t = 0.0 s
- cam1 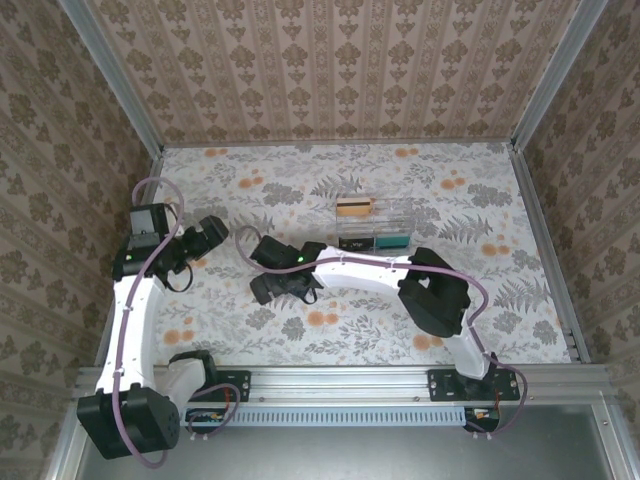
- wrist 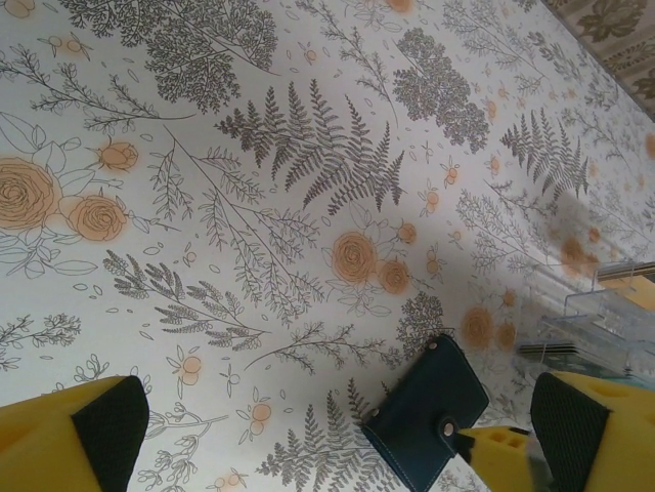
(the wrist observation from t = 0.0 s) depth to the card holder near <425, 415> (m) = 0.308
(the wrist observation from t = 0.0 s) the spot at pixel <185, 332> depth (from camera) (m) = 0.248
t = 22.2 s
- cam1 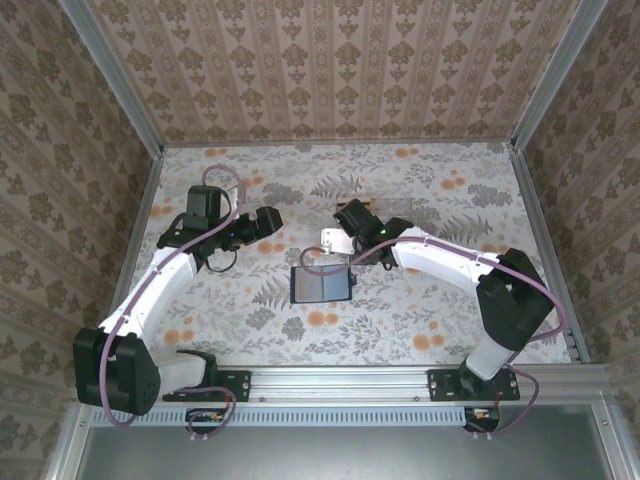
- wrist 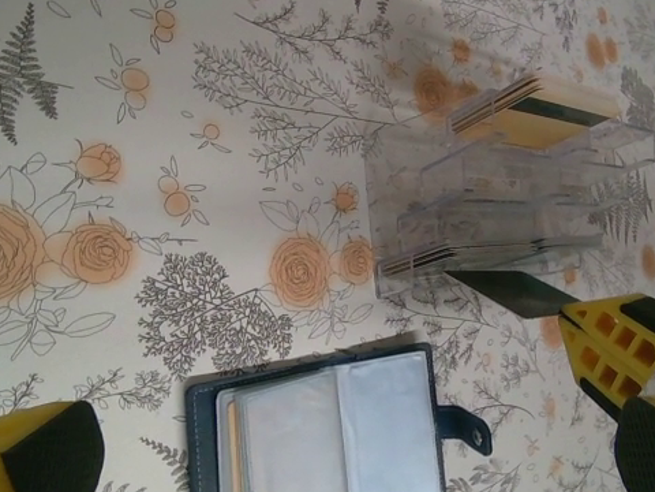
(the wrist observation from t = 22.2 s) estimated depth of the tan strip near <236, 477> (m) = 0.254
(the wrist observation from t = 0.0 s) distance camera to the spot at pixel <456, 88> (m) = 0.382
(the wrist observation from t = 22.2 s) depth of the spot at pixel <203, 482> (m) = 0.248
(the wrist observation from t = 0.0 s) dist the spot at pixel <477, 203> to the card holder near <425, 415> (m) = 0.200
